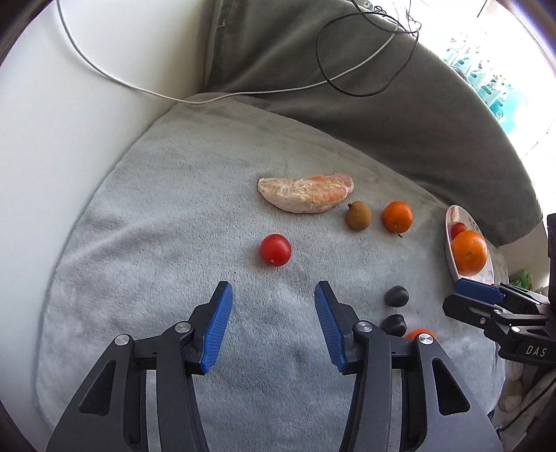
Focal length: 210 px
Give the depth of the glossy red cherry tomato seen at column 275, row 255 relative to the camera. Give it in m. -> 0.160
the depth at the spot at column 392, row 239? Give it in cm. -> 22.1
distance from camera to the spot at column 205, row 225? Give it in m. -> 0.172
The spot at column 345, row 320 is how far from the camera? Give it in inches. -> 3.2
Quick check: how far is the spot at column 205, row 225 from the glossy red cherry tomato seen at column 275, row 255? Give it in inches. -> 2.5
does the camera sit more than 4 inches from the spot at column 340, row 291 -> yes
